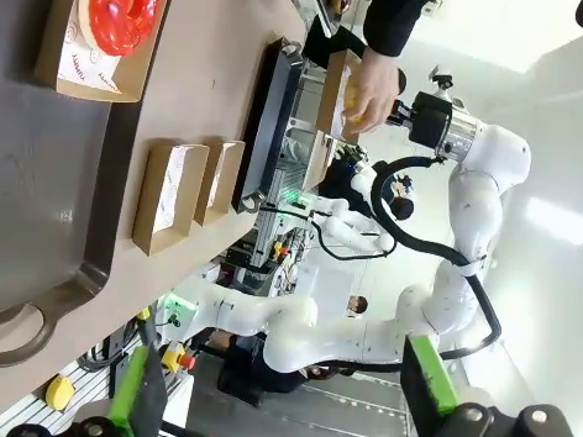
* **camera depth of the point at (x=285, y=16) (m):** 0.917
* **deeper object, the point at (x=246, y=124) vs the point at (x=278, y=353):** point at (x=278, y=353)
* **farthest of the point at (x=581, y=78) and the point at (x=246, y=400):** point at (x=246, y=400)
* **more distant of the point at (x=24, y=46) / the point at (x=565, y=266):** point at (x=565, y=266)
